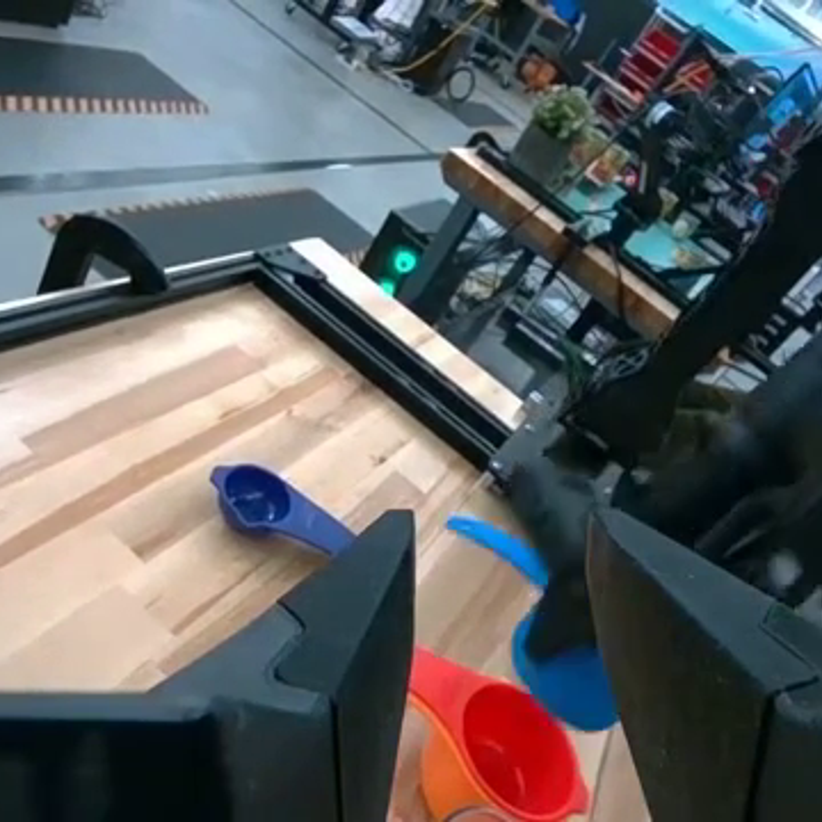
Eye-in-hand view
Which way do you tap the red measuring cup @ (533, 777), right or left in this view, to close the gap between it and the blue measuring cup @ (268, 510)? Left
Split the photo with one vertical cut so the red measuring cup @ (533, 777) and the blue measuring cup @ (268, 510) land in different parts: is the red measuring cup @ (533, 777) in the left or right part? Right
